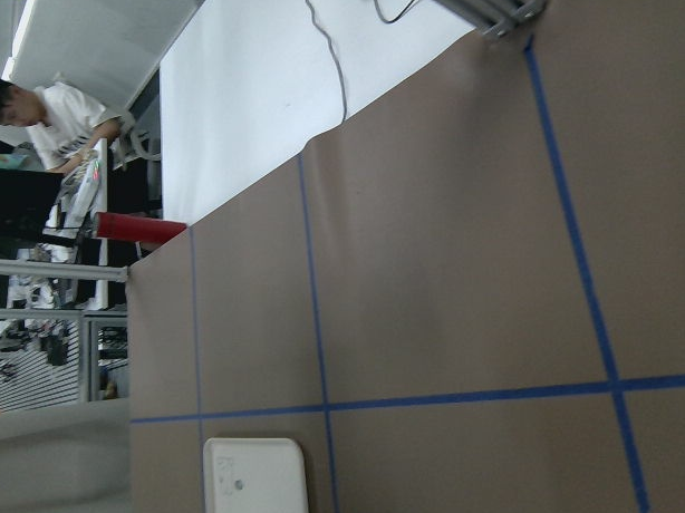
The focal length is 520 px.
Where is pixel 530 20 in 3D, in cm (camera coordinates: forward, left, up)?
(53.2, -19.4, 24.3)

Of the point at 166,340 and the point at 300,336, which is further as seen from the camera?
the point at 166,340

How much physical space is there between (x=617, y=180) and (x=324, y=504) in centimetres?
55.7

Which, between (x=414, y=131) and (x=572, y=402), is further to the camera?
(x=414, y=131)

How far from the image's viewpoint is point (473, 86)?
1.910 feet

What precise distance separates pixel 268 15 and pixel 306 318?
738mm

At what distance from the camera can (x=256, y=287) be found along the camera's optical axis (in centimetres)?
89.7

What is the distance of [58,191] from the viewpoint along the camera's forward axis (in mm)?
1973

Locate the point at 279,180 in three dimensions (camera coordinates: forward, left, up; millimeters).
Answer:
(867, 106, 129)

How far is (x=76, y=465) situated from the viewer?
1.695 meters

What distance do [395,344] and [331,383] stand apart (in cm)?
13.5

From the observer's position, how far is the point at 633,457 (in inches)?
16.92

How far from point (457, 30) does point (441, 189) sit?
11.15 inches

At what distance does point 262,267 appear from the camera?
886mm

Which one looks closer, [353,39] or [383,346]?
[383,346]

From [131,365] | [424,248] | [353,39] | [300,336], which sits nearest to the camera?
[424,248]

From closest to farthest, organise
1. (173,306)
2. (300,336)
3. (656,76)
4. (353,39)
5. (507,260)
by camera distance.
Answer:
1. (656,76)
2. (507,260)
3. (300,336)
4. (353,39)
5. (173,306)

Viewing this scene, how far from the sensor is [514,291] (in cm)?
52.4

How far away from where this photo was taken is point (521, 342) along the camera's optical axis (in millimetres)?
513

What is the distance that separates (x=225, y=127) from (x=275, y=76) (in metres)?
0.218

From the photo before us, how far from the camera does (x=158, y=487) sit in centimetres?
113.8

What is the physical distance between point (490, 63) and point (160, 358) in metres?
0.963

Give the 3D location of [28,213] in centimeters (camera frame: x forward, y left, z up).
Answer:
(198.1, 121.1, 16.6)
